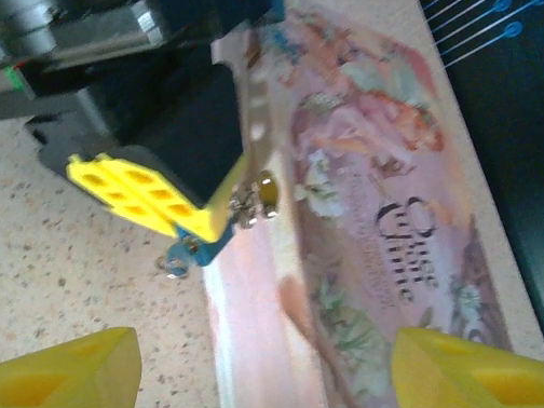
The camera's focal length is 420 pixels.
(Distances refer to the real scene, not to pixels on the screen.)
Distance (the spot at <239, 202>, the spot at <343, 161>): 2.4 inches.
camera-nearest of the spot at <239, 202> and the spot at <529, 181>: The spot at <239, 202>.
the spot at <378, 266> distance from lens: 8.7 inches.
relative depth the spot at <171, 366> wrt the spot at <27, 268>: 1.2 inches.
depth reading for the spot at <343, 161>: 9.0 inches.
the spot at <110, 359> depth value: 3.1 inches.
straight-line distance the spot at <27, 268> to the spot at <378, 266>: 6.8 inches.
